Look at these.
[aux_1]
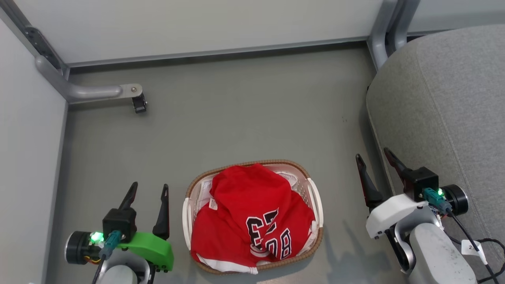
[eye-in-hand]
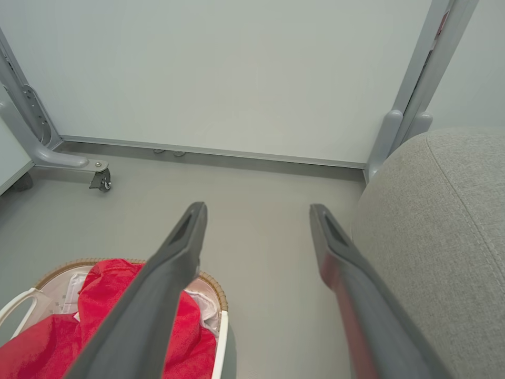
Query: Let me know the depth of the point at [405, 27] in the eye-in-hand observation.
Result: The point at [405, 27] in the eye-in-hand observation sits about 19.5 inches away.
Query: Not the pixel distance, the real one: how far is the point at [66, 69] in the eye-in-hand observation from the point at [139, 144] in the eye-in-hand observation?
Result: My estimate is 10.2 inches.
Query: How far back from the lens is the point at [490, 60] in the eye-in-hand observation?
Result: Estimated at 20.0 inches.
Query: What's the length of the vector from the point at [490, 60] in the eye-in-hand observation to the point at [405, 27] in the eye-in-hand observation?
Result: Roughly 7.5 inches.
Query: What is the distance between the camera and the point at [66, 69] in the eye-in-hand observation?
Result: 25.3 inches from the camera.
